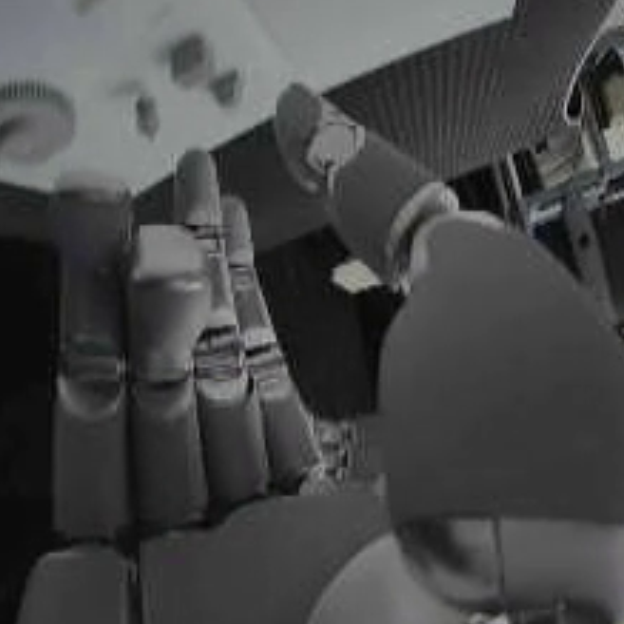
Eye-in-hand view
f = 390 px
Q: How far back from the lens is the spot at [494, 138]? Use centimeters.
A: 48.5 centimeters.
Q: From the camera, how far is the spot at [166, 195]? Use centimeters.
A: 37.2 centimeters.
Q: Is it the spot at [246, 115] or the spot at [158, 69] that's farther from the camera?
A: The spot at [246, 115].
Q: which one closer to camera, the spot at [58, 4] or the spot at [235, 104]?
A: The spot at [58, 4].
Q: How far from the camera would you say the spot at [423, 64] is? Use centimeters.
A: 27.3 centimeters.
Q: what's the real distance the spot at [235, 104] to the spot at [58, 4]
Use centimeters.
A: 11.2 centimeters.
